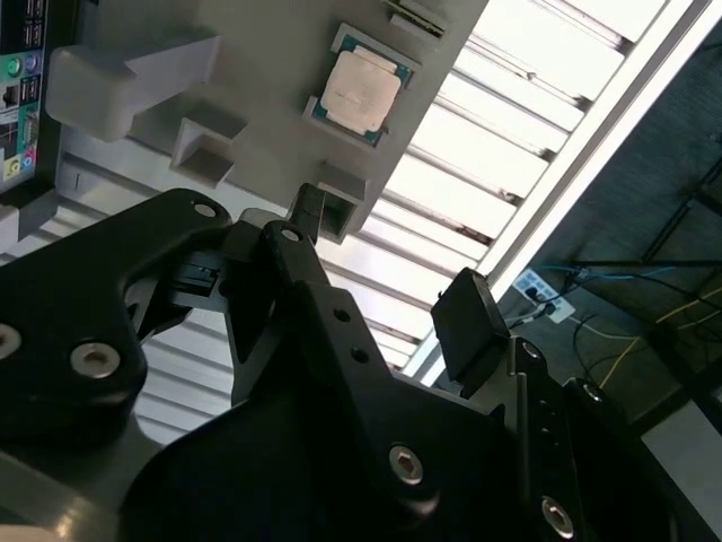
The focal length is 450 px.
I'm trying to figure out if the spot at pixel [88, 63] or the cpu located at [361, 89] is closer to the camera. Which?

The spot at pixel [88, 63].

